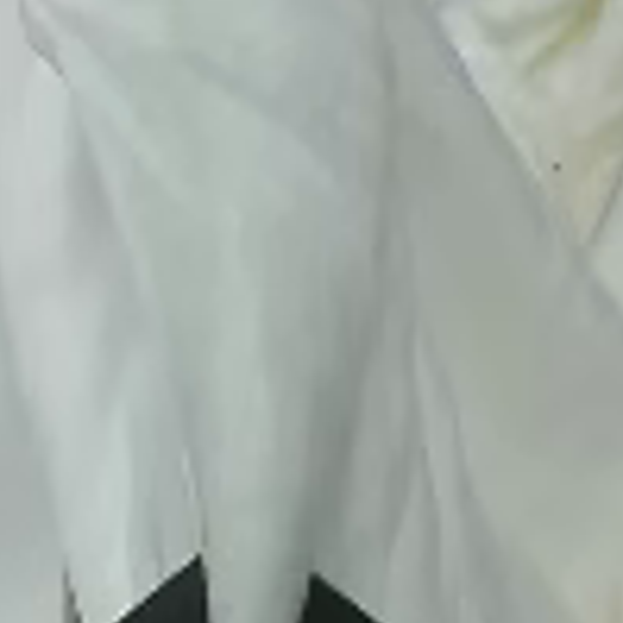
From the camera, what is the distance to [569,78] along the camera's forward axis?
1.396ft

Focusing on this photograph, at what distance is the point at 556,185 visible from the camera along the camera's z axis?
1.323 feet

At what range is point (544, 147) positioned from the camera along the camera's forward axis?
41.5 centimetres

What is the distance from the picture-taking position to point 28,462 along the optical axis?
0.518 metres

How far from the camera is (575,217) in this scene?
0.392 meters
